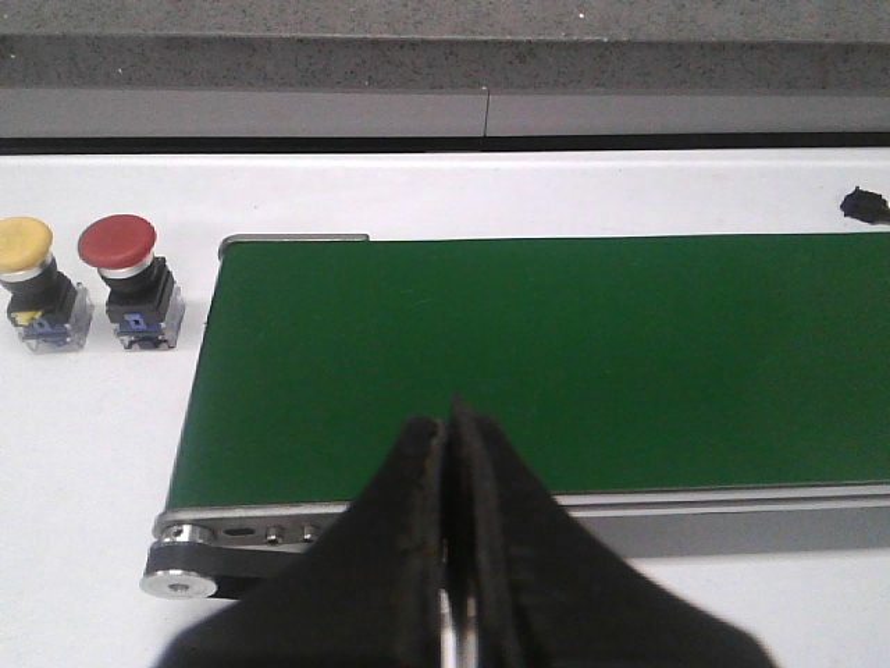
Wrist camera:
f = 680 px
(1) If you read the photo like a line of English text, does the red button near (127, 276) come before or after the middle?
A) after
B) before
Solution: B) before
(2) Suppose a robot drags the red button near (127, 276) a little to the right. Relative to the image, is that toward the centre or away from the centre?
A) toward the centre
B) away from the centre
Solution: A) toward the centre
(3) After rotating this photo by 360 degrees, is the green conveyor belt near (556, 362) to the right or left of the yellow button near (31, 279)?
A) right
B) left
Solution: A) right
(4) After swapping the positions of the green conveyor belt near (556, 362) and the yellow button near (31, 279) in an editor, which side of the green conveyor belt near (556, 362) is the yellow button near (31, 279) on, right or left?
A) right
B) left
Solution: A) right
